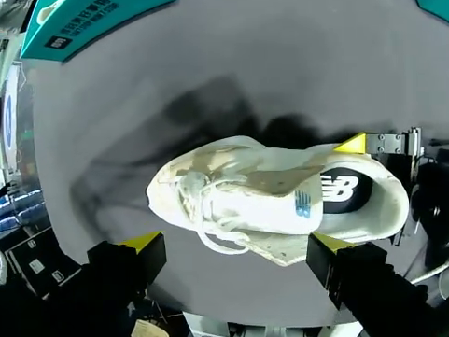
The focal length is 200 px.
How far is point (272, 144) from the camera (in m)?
0.240
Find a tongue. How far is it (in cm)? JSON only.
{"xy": [294, 212], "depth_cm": 16.7}
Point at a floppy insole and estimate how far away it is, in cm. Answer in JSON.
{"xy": [346, 188], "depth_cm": 19.0}
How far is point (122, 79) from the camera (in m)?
0.261
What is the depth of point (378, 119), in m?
0.205
